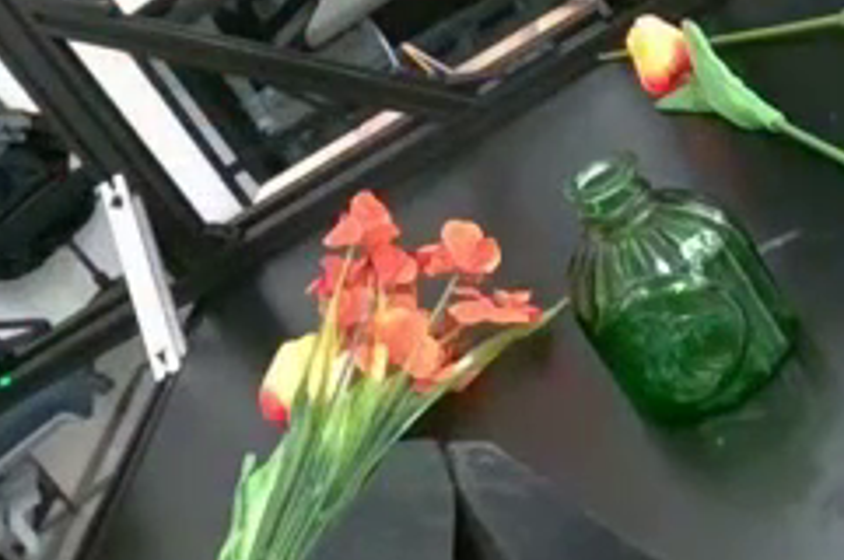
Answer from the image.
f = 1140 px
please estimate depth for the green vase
about 0.360 meters
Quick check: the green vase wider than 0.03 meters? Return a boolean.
true
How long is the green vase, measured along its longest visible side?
about 0.092 meters
